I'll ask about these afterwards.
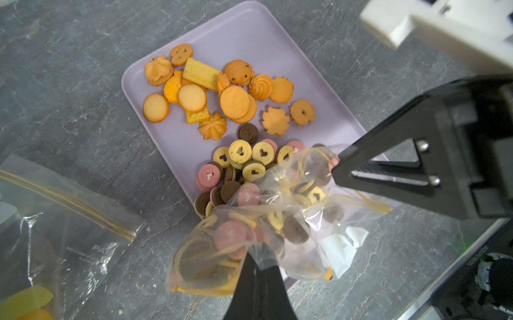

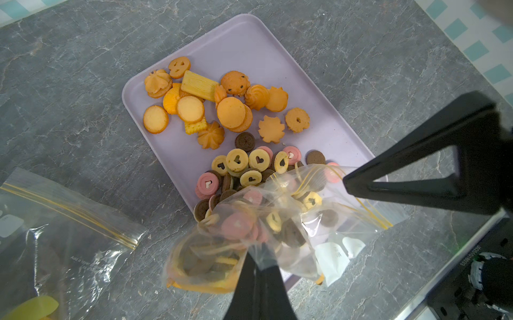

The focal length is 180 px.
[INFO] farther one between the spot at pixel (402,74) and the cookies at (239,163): spot at pixel (402,74)
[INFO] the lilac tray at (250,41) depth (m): 0.328
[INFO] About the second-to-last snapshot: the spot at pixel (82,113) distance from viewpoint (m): 0.270
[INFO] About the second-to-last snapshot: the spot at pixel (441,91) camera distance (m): 0.101
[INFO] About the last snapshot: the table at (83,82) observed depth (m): 0.295
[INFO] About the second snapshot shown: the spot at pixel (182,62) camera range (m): 0.295
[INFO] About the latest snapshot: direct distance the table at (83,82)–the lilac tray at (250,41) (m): 0.288
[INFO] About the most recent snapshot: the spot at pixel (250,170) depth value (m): 0.247
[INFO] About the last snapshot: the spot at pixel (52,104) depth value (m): 0.284
